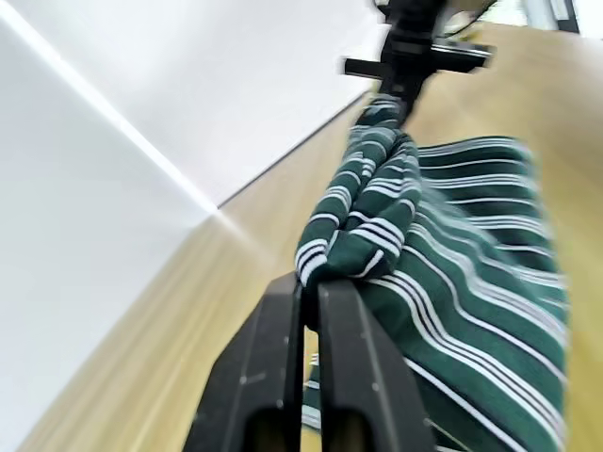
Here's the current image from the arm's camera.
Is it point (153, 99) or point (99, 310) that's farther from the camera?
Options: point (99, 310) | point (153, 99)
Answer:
point (153, 99)
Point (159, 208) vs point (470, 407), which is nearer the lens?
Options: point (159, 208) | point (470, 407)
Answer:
point (470, 407)
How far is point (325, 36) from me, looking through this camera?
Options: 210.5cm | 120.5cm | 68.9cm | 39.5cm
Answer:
68.9cm
